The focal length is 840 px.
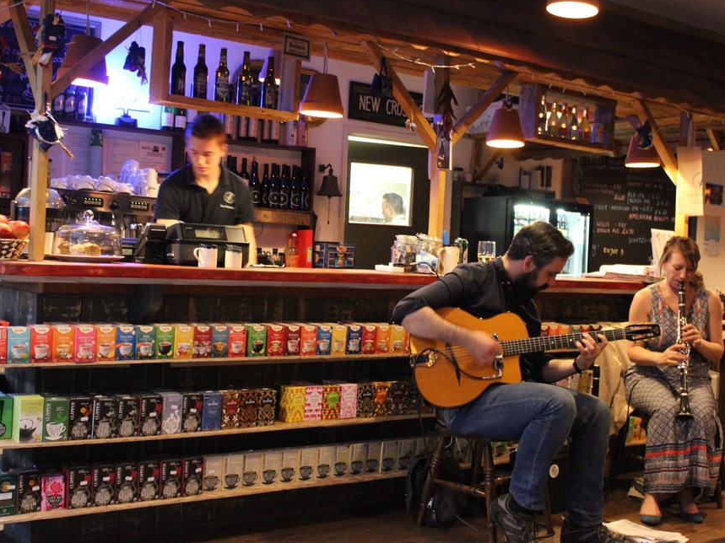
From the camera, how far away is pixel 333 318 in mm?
4420

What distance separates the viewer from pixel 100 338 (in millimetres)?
3474

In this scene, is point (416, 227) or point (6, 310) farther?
point (416, 227)

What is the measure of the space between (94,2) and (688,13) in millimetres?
4855

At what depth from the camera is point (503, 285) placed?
3.74 meters

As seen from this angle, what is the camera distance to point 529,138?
6.36 m

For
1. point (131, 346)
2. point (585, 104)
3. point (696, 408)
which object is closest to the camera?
point (131, 346)

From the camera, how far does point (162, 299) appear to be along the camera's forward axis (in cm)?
378

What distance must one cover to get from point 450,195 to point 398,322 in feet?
18.5

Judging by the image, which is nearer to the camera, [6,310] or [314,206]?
[6,310]

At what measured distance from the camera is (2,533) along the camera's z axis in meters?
3.75

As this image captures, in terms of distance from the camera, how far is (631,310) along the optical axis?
4.79 metres

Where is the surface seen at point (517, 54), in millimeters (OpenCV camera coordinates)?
(977, -1368, 5314)

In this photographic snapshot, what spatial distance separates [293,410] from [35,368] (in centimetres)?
118

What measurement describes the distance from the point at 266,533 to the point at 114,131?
14.5 ft

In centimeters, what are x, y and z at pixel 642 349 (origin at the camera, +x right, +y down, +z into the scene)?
(152, 42, 460)

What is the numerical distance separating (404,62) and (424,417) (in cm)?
300

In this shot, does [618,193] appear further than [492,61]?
Yes

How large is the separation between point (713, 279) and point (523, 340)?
8110mm

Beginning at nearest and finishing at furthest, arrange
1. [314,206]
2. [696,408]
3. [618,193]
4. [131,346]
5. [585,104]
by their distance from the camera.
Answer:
1. [131,346]
2. [696,408]
3. [585,104]
4. [314,206]
5. [618,193]

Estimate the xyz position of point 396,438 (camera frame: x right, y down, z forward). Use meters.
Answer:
(0.18, 0.90, 4.55)

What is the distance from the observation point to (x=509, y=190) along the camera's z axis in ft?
30.2

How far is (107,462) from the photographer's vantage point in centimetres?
364
